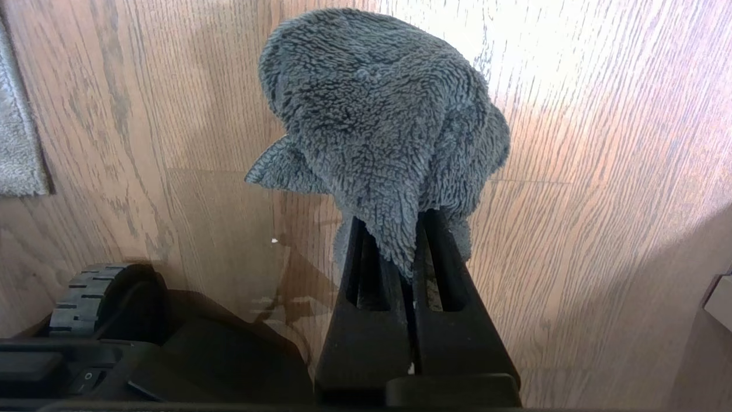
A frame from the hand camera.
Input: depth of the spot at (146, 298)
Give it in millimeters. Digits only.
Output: 489
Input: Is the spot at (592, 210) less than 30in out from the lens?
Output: Yes.
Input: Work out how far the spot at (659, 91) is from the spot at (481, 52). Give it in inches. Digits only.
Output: 8.3
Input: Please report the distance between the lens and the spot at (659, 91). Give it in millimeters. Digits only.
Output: 424
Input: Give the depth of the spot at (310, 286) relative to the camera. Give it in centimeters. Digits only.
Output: 53.4
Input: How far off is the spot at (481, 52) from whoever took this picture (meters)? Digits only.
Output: 0.410
